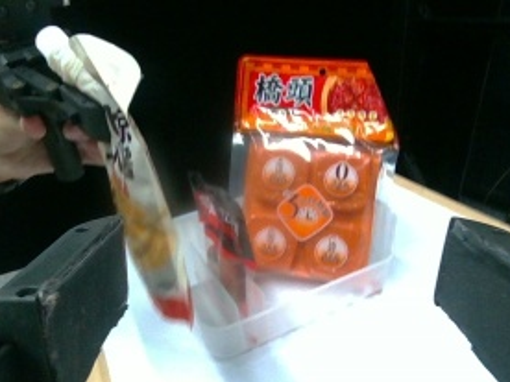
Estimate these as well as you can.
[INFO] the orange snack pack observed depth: 442 millimetres
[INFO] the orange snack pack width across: 162 millimetres
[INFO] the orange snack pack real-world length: 240 millimetres
